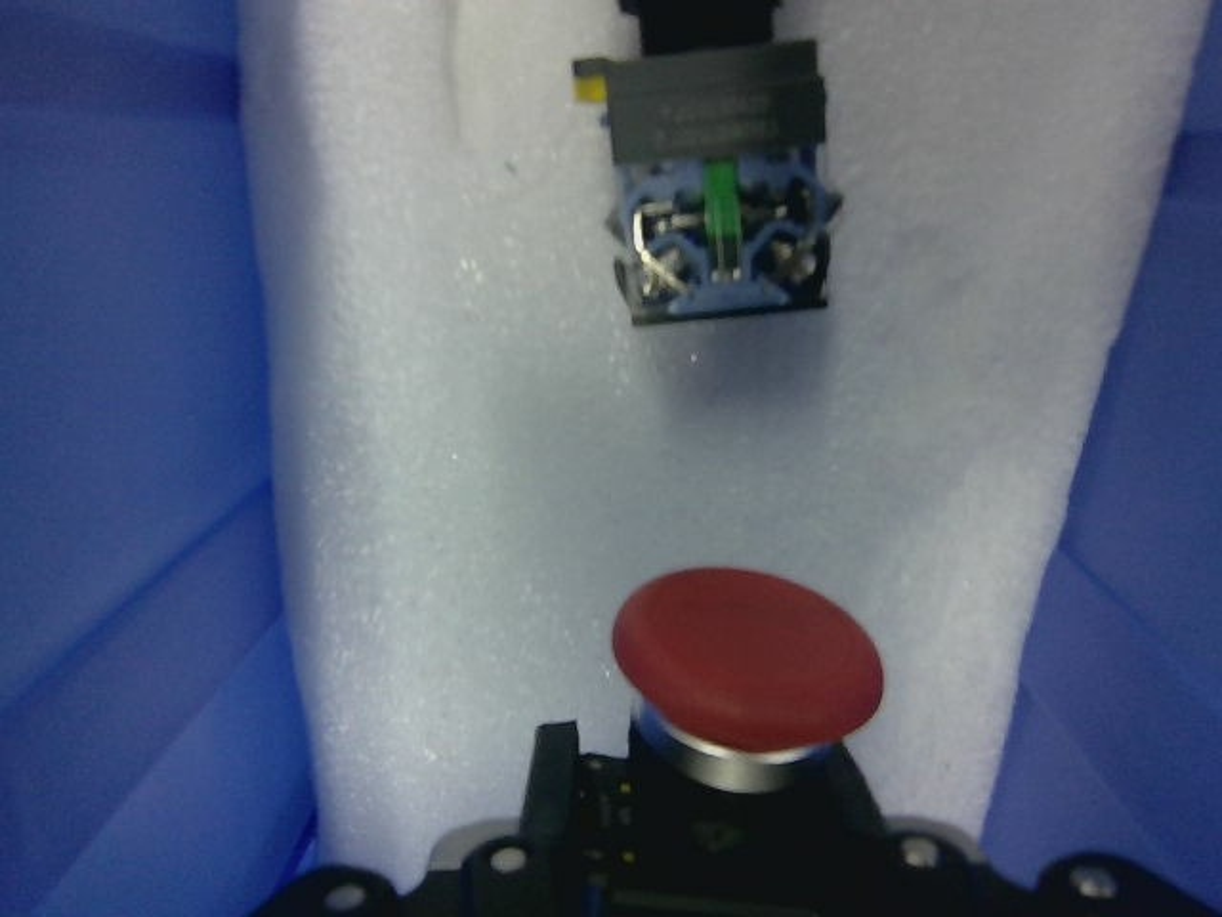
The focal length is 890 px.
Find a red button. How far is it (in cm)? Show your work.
Position in the image: (745, 658)
Opposite edges: (616, 628), (881, 694)
Size in pixels = sqrt((881 - 616)^2 + (694 - 628)^2) = 273 px
Physical size ≈ 4.3 cm
Depth = focal length * physical size / size in pixels = 890 * 4.3 / 273 = 14.0 cm
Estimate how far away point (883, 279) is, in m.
0.216
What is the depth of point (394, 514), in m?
0.235
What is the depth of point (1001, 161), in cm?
20.8
